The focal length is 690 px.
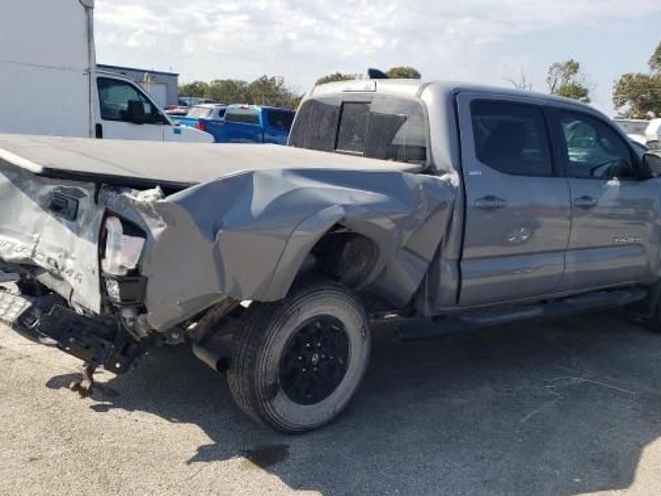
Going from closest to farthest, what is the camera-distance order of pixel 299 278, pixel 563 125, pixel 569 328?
pixel 299 278
pixel 563 125
pixel 569 328

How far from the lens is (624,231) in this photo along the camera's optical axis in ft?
17.5

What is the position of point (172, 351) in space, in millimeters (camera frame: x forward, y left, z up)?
(4936, 1121, -732)

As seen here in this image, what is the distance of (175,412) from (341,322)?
3.70ft

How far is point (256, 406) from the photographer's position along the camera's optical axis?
3.62 meters

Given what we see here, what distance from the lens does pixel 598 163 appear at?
206 inches

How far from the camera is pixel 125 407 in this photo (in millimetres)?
4074

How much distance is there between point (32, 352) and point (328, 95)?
2799 millimetres

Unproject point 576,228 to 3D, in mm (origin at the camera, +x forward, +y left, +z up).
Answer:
(4920, -1771, 137)

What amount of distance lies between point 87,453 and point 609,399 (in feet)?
10.9

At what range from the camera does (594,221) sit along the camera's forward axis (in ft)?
16.5

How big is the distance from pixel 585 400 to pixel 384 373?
1370mm

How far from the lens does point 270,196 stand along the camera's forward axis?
3.33 meters

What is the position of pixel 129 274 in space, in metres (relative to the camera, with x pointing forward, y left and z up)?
(3.14, 0.90, -0.12)

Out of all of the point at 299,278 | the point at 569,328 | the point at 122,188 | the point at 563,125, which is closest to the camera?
the point at 122,188

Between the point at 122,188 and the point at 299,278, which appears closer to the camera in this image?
the point at 122,188

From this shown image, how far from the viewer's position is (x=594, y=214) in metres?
5.03

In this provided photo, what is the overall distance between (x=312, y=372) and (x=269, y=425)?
0.37 m

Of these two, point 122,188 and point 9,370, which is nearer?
point 122,188

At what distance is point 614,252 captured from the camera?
5303 millimetres

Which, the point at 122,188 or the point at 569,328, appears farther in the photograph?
the point at 569,328

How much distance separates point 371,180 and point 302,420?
1372 millimetres

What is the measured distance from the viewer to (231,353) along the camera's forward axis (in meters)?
3.64
